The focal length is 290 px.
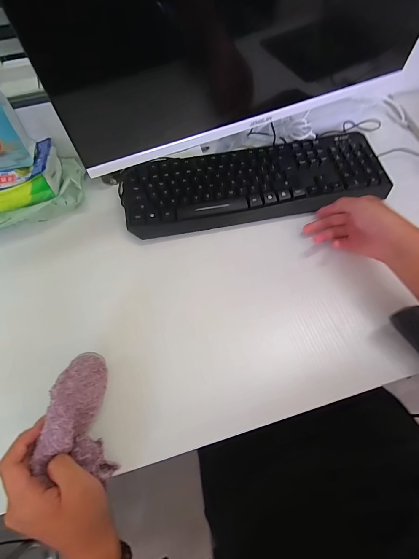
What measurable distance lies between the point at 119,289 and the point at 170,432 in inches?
8.96

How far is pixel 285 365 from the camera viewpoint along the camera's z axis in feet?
1.488

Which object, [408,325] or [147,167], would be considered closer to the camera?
[408,325]

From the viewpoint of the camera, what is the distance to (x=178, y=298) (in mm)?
477

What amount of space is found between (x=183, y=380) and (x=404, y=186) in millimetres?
515

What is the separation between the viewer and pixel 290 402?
1.437 ft

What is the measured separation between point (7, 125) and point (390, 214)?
52.7 cm

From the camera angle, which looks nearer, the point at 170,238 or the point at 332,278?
the point at 332,278

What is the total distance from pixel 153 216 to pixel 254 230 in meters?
0.163

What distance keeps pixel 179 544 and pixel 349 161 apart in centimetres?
87.7

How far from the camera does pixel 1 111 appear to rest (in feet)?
1.276

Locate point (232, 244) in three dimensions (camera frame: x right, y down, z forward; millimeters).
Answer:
(38, -58, 473)

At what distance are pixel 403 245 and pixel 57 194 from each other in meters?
0.493

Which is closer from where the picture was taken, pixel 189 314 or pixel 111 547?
pixel 111 547

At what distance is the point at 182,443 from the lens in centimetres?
42.1

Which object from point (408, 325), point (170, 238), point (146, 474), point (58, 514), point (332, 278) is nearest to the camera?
point (58, 514)

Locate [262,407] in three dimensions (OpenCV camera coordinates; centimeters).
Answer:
(8.4, 20.0, 44.7)

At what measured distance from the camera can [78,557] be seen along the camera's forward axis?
0.261 m

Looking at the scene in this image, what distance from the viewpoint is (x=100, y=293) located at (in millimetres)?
436

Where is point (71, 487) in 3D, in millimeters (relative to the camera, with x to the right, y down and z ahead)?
(-125, 190, 259)

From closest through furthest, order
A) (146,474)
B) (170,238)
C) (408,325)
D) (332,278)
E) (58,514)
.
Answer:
(58,514)
(408,325)
(332,278)
(170,238)
(146,474)

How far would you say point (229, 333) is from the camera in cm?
48.1

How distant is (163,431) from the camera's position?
0.420m
